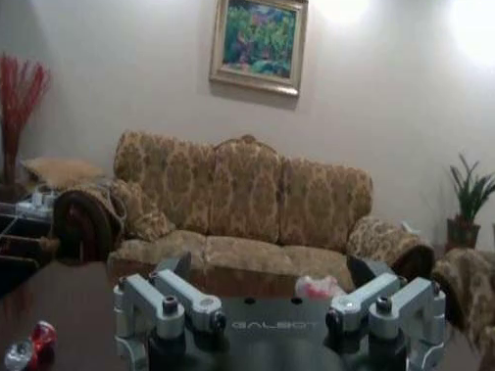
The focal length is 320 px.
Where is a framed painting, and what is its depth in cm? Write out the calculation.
Pixel: (260, 22)
Opposite edges: (215, 32), (304, 42)
Apparent size = sqrt((304 - 215)**2 + (42 - 32)**2) = 90 px
True size ~ 79.0 cm
Depth = focal length * true size / apparent size = 320 * 79.0 / 90 = 280.9 cm
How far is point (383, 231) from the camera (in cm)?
218.4
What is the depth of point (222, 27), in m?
2.757
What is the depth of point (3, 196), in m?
2.118
